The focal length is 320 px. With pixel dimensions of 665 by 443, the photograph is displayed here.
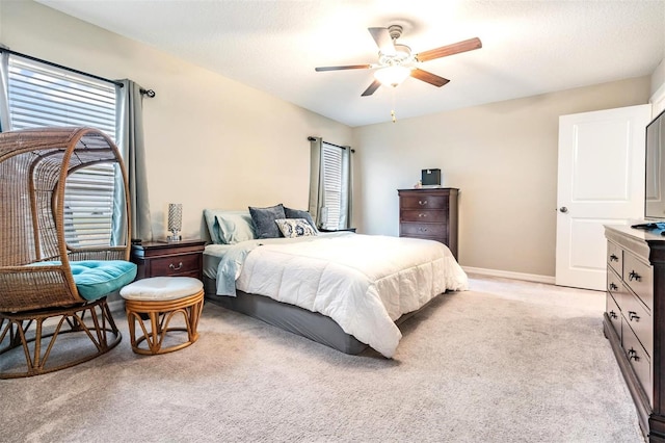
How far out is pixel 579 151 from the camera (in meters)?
3.85

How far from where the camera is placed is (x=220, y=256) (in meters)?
3.15

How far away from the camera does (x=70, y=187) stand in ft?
8.92

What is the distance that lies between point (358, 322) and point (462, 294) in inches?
80.4

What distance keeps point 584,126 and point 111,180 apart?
5.18m

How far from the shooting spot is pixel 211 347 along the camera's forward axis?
2238 mm

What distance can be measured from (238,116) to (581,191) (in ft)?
14.2

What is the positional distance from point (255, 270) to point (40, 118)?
211 centimetres

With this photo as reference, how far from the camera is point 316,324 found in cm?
230

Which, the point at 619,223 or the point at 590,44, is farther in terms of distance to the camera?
the point at 619,223

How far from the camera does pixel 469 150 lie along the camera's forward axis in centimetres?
487

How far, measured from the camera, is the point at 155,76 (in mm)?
3240

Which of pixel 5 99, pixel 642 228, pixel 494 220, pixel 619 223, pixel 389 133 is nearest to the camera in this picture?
pixel 642 228

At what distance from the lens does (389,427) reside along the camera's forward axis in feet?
4.71

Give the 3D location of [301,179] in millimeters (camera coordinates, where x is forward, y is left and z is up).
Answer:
(5016, 482, 662)

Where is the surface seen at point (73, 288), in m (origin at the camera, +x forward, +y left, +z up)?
(1.89, 1.54, -0.40)

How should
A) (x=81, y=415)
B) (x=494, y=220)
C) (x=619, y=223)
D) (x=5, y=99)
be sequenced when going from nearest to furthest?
(x=81, y=415)
(x=5, y=99)
(x=619, y=223)
(x=494, y=220)

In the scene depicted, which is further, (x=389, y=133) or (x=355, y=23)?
(x=389, y=133)

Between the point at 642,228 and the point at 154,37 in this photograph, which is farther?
the point at 154,37

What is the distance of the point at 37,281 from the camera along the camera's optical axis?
1835mm

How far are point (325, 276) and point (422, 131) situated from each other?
154 inches

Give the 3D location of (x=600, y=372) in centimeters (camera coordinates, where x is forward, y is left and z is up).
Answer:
(192, -161, -91)

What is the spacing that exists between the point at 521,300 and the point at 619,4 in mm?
2677
